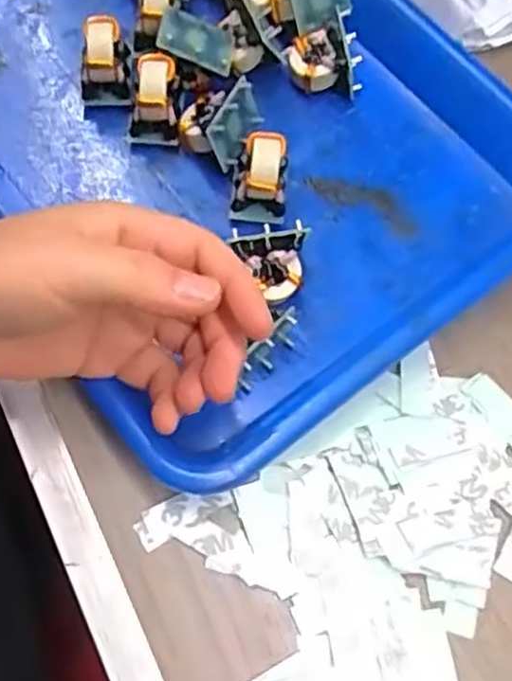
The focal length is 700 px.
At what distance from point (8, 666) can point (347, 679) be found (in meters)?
0.248

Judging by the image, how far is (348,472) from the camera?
308 millimetres

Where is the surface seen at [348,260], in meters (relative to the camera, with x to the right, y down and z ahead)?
(0.043, -0.038, 0.353)

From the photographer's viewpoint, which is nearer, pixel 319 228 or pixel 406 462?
pixel 406 462

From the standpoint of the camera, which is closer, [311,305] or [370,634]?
[370,634]

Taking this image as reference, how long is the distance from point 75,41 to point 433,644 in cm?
35.0

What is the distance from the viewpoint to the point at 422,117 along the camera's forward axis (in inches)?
15.28

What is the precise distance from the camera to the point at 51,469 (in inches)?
11.80

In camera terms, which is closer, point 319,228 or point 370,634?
point 370,634

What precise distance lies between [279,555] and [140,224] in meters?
0.148

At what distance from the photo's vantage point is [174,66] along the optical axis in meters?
0.358

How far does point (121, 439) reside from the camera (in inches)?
11.59

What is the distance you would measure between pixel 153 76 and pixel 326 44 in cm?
9.5

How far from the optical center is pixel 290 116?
1.248ft

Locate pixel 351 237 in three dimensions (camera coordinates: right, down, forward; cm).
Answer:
(4.5, -5.0, 35.7)

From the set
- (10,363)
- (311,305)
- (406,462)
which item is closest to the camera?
(10,363)

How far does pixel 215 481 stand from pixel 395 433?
8.4 centimetres

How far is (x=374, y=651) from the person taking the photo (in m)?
0.285

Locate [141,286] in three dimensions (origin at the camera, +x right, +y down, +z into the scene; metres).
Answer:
(-0.039, -0.018, 0.231)

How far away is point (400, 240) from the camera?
0.358 metres

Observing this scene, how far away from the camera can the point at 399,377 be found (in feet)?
1.078

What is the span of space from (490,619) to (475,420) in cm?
8.4

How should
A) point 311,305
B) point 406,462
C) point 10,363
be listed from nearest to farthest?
point 10,363 → point 406,462 → point 311,305
